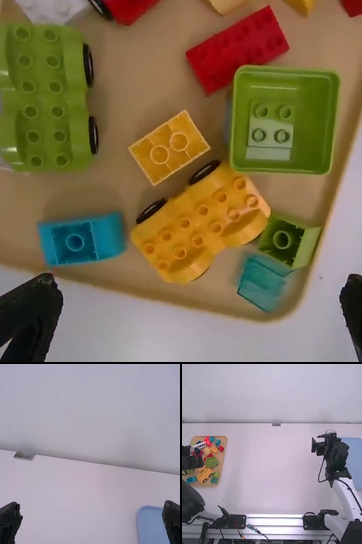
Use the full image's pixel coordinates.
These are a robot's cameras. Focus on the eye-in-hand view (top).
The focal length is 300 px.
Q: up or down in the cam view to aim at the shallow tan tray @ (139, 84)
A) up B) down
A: A)
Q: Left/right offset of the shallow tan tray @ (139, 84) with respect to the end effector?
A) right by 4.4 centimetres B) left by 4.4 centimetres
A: B)
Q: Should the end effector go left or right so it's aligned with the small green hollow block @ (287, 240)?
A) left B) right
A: B)
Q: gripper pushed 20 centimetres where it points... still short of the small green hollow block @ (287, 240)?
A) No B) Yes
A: A)
